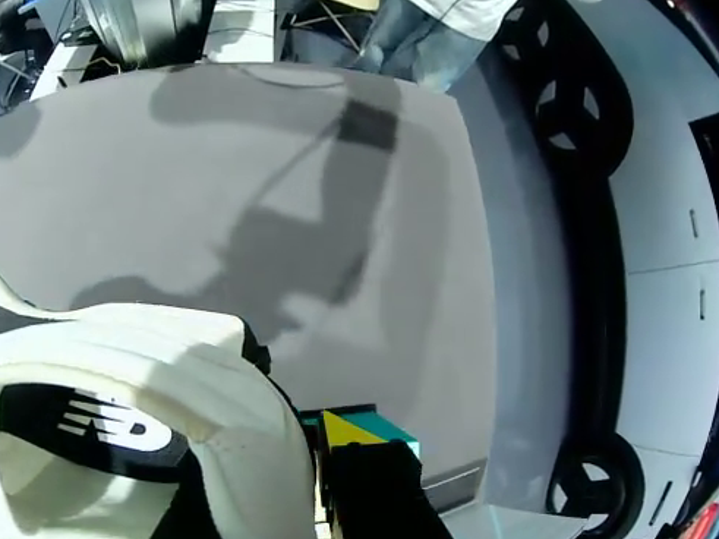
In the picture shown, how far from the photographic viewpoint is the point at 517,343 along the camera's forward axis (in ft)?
5.083

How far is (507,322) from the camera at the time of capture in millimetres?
1538

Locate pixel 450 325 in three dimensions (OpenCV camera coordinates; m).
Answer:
(0.160, 0.094, 0.519)

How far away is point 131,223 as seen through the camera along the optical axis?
0.360 m

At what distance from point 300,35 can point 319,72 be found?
1305 mm

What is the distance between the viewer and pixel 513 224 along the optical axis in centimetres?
168.8

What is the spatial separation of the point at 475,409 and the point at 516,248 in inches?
54.93

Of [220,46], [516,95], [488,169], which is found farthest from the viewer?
[516,95]

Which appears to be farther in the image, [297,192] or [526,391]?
[526,391]

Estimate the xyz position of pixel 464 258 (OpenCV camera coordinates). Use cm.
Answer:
(19.6, -2.3, 55.3)

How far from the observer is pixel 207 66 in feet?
1.432

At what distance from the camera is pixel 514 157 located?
183.0 centimetres

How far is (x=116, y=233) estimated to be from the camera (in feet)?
1.147

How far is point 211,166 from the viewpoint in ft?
1.366

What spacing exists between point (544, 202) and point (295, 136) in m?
1.986

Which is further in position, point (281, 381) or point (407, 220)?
point (407, 220)

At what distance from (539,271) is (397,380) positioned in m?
1.651

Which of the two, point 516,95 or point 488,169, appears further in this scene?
point 516,95

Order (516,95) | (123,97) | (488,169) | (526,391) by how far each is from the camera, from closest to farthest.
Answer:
(123,97), (526,391), (488,169), (516,95)

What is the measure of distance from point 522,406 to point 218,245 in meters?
1.813

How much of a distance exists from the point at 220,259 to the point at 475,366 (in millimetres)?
471

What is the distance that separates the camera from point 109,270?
0.339 meters

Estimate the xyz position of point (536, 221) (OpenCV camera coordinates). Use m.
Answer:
(1.168, -0.332, 1.783)
